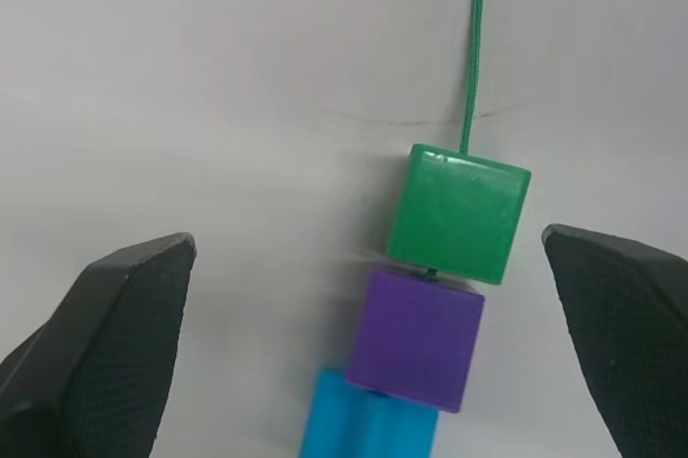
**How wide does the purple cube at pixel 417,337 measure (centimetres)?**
Around 2.8 centimetres, I'd say.

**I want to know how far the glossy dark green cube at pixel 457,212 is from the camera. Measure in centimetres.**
I'd say 12.5 centimetres.

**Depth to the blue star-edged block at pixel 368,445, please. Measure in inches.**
Somewhere near 5.1 inches.

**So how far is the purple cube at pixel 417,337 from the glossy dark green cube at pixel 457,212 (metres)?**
I'd say 0.032 metres.

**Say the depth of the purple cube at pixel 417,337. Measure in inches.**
Somewhere near 5.0 inches.

